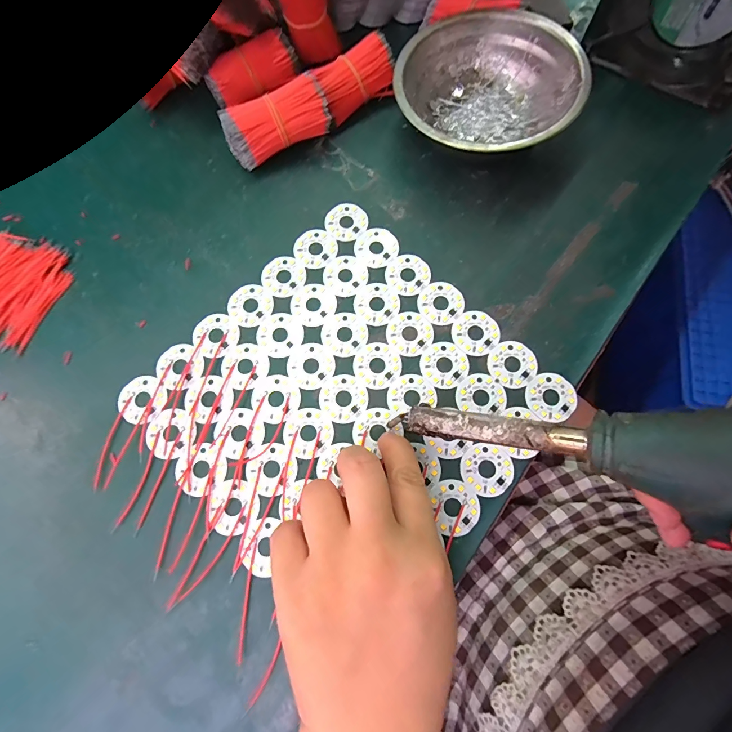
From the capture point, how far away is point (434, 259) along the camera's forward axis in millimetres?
262

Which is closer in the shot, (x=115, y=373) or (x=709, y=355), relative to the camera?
(x=115, y=373)

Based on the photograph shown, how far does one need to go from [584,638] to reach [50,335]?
40.2 centimetres

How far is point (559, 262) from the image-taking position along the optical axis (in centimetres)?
26.2

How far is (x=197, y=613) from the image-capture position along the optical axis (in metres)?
0.208

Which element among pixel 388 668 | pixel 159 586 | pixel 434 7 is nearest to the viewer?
pixel 388 668

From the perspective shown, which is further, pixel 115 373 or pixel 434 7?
pixel 434 7

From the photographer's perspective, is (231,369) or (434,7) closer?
(231,369)

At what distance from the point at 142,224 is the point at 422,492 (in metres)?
0.272

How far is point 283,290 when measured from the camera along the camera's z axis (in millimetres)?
259

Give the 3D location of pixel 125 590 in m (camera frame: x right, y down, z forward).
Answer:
(-0.137, 0.128, 0.212)

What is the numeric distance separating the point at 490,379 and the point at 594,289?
99 mm

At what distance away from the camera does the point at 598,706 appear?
0.211 metres

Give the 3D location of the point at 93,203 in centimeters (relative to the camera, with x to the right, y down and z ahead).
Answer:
(-20.5, -12.2, 28.0)

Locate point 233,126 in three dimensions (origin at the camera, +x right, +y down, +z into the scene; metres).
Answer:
(-0.093, -0.167, 0.260)

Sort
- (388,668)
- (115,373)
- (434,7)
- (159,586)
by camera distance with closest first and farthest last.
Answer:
1. (388,668)
2. (159,586)
3. (115,373)
4. (434,7)

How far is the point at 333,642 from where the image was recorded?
14.6 centimetres

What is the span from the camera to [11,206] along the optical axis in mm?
283

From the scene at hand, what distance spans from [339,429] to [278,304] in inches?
3.77

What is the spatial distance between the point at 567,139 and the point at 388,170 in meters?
0.140

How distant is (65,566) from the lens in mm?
216

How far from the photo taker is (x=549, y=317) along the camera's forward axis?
25.1 cm

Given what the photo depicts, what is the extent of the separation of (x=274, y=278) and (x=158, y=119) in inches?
6.92
